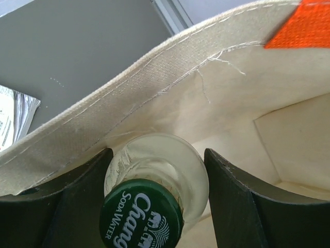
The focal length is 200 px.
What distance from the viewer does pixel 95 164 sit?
0.358 ft

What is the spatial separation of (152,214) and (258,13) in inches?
3.56

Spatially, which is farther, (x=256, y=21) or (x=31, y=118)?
(x=31, y=118)

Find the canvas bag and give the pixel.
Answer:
[155,97]

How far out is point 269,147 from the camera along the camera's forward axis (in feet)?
0.885

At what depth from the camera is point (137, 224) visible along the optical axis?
0.271 ft

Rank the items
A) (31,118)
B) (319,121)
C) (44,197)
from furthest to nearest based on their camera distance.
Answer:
(31,118), (319,121), (44,197)

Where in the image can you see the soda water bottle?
[141, 220]

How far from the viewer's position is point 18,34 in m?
0.350

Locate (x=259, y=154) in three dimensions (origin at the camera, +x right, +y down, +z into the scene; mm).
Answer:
(141, 42, 299)

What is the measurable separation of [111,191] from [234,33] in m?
0.086

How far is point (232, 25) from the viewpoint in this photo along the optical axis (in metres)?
0.083

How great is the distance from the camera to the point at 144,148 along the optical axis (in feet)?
0.364

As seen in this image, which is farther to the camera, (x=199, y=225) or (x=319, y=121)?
(x=199, y=225)

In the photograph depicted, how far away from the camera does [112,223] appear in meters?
0.084

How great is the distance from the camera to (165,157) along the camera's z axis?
0.355 feet

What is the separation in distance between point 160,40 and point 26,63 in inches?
9.11

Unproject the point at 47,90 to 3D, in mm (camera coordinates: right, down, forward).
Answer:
(-196, -58, 334)

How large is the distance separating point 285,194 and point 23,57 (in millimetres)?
419
